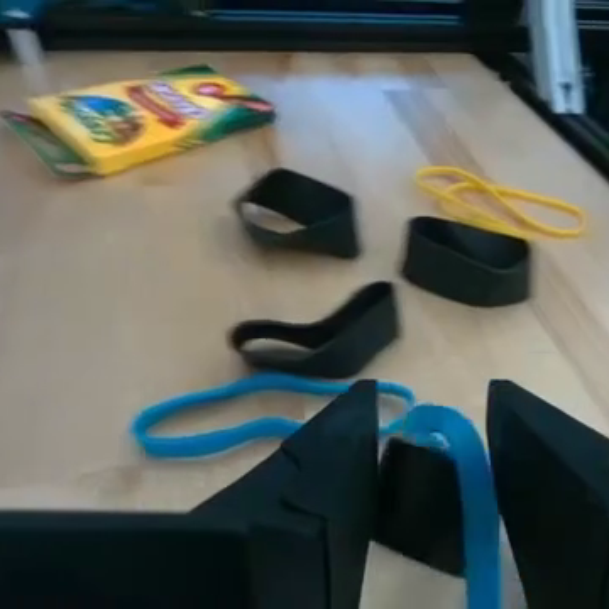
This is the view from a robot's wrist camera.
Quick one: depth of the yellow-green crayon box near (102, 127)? The depth is 10.0 inches.
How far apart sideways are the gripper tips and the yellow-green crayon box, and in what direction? Roughly 5.6 inches left for the yellow-green crayon box.
